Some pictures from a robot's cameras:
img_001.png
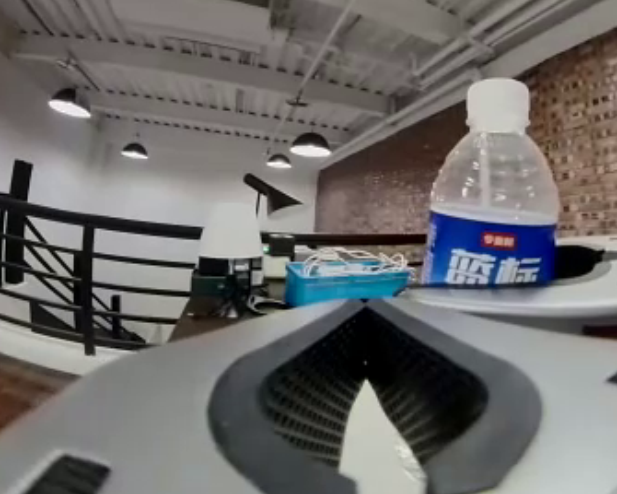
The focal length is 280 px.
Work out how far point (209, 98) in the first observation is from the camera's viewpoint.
Depth: 3.80 metres.

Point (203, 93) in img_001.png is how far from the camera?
About 3.63 metres from the camera.

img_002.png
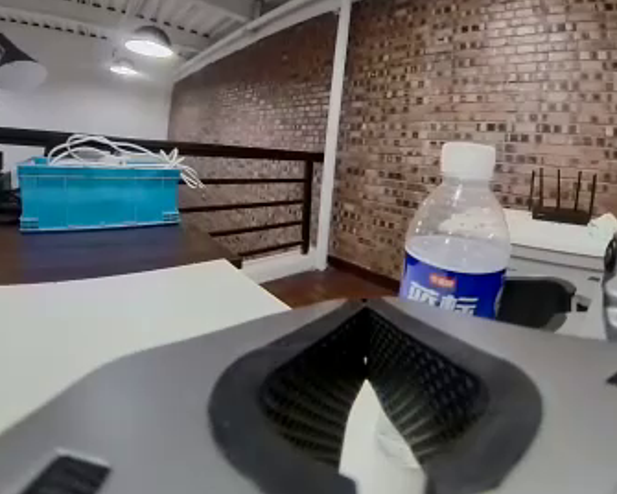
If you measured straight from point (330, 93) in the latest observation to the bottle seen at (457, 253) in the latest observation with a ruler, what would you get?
Just about 2.10 metres.

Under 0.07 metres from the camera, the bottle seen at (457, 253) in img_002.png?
no

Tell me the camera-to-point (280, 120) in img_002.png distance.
About 2.50 metres from the camera.

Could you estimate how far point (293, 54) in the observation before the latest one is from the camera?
Around 2.51 metres.

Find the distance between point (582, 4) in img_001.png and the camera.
Estimated at 0.85 metres.

